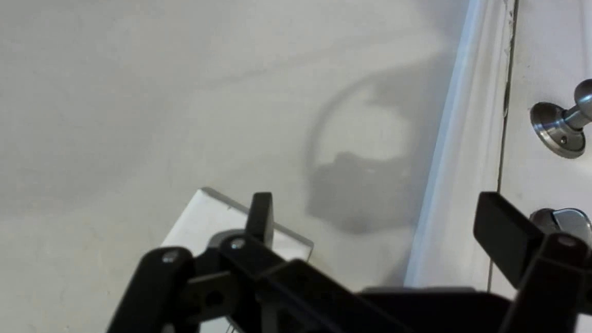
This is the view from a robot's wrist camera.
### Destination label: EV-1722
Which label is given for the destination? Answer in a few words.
EV-1722

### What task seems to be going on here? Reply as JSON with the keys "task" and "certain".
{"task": "possibly approaching a door to open or close it", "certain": false}

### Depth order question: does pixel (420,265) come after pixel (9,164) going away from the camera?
Yes

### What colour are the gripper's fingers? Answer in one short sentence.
The gripper's fingers are black.

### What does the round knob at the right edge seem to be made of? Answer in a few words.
Shiny, silvery metal

